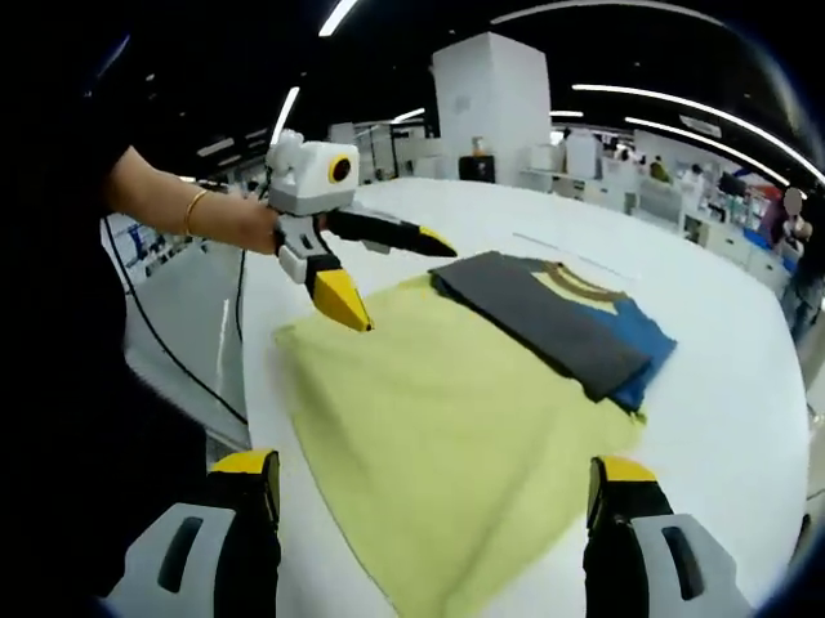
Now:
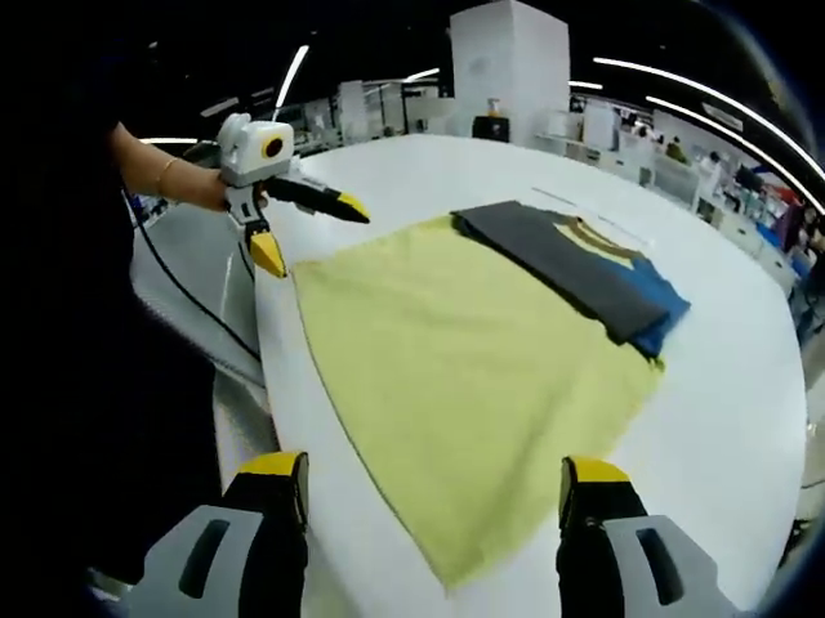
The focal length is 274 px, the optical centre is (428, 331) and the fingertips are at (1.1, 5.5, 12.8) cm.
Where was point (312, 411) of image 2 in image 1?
[294, 479]
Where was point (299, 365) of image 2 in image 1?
[281, 432]
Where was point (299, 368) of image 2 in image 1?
[281, 436]
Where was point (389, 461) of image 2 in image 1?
[365, 531]
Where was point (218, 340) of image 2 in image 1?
[208, 409]
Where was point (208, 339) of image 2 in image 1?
[198, 408]
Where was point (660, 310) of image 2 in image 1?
[642, 358]
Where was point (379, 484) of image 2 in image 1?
[357, 552]
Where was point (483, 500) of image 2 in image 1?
[453, 566]
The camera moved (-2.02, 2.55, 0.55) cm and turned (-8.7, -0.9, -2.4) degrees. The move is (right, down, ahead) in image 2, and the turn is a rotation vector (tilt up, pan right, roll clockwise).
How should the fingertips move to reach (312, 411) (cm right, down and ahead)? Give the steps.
Same point in image 1: (294, 479)
Lens distortion: too large to triangulate
Estimated depth: about 18.4 cm
Right of the camera: about -8.6 cm
Down from the camera: about 5.9 cm
From the fingertips = (right, down, depth) - fingertips = (-8.6, 5.9, 18.4) - (1.1, 5.5, 12.8) = (-9.7, 0.4, 5.6) cm
Between the fingers? no
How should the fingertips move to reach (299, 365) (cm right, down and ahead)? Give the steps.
Same point in image 1: (281, 432)
Lens distortion: too large to triangulate
Estimated depth: about 21.7 cm
Right of the camera: about -11.1 cm
Down from the camera: about 2.9 cm
From the fingertips = (right, down, depth) - fingertips = (-11.1, 2.9, 21.7) - (1.1, 5.5, 12.8) = (-12.2, -2.6, 8.9) cm
Between the fingers? no
